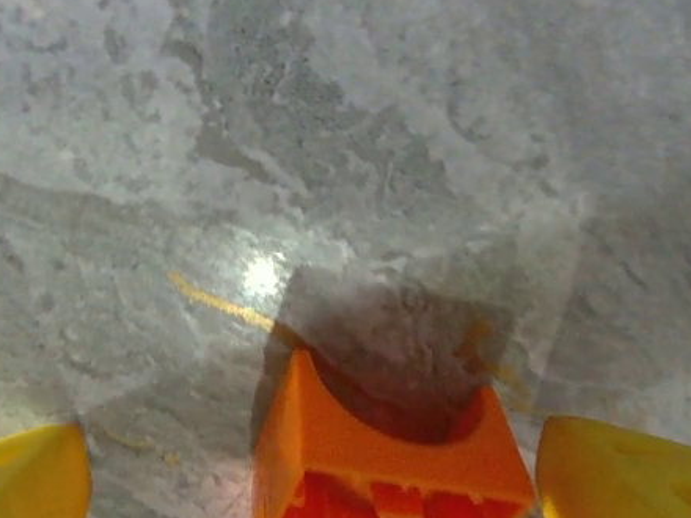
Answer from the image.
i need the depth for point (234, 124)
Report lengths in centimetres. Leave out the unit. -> 6.5
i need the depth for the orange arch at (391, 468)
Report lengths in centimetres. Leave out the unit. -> 7.6
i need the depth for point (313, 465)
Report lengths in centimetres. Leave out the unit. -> 7.2
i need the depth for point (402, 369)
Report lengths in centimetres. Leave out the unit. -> 9.1
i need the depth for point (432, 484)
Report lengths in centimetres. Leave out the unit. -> 7.7
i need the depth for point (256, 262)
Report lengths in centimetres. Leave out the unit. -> 7.6
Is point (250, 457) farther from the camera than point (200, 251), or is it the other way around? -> point (250, 457)
